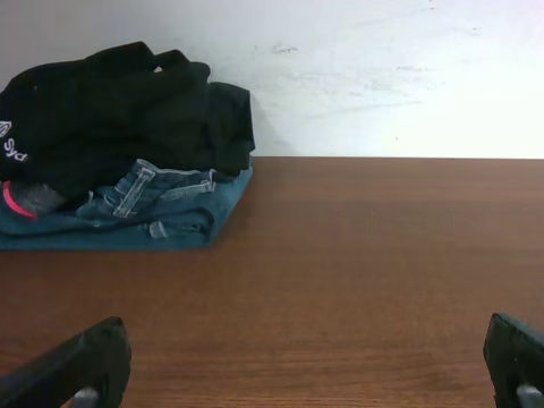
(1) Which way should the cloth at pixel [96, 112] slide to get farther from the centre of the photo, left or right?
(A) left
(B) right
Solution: A
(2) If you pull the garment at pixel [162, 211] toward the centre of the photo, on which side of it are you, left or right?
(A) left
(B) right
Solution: B
